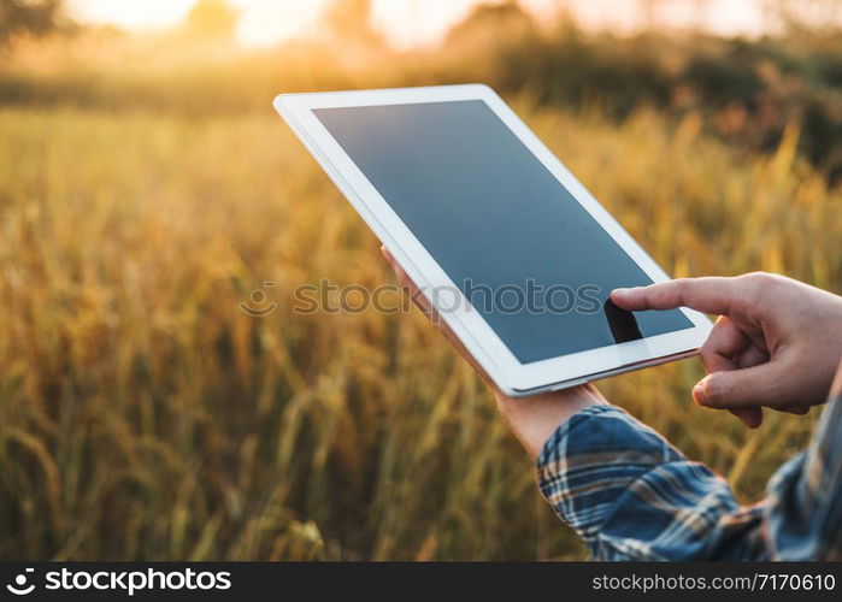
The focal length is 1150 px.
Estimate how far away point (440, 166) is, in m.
0.647
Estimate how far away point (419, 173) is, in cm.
63.2
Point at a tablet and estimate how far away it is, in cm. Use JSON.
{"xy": [492, 232], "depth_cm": 62.0}
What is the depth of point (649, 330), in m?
0.611
